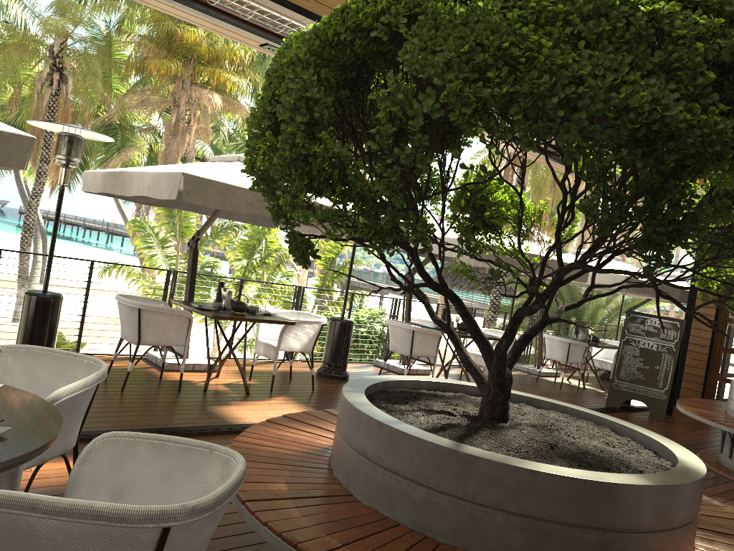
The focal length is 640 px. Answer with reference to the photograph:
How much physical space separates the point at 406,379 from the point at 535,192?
12748 millimetres

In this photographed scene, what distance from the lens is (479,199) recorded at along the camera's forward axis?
3.95 meters

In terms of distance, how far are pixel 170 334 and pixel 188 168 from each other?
1.51 meters

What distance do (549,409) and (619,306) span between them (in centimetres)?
1426

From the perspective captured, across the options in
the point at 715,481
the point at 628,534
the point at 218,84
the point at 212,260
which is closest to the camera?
the point at 628,534

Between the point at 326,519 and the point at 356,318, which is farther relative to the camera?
the point at 356,318

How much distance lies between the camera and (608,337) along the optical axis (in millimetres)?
16506

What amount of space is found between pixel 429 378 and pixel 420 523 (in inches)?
55.2

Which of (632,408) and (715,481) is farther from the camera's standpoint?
(632,408)

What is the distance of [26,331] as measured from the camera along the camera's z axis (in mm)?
5356

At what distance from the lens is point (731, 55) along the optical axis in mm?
1774

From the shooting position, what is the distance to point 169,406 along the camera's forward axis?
5.24 m

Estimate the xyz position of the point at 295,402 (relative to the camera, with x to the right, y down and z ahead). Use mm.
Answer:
(-688, 1337, 6127)

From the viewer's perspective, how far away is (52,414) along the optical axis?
86.6 inches

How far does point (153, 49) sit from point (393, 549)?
20.5 metres

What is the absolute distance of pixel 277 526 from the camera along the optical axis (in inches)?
84.2

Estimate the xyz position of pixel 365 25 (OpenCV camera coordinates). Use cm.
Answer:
(-1, -76, 204)

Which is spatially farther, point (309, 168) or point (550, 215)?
point (550, 215)

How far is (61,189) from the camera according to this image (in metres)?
5.49

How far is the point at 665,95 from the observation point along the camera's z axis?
154cm

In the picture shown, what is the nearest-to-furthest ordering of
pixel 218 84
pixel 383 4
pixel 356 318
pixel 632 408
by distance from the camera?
1. pixel 383 4
2. pixel 632 408
3. pixel 356 318
4. pixel 218 84

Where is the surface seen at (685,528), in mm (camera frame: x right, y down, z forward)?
(1189, 989, 2372)

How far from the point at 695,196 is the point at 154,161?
95.6 feet
